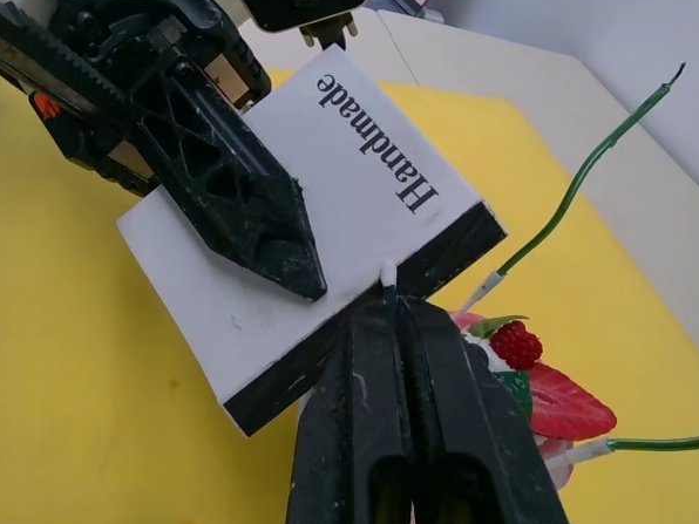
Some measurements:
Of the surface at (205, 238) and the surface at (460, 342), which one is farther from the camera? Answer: the surface at (205, 238)
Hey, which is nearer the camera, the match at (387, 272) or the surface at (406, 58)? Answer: the match at (387, 272)
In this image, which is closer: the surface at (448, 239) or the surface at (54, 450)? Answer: the surface at (448, 239)
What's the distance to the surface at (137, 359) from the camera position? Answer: 206 mm
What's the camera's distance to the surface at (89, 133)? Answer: 121 mm
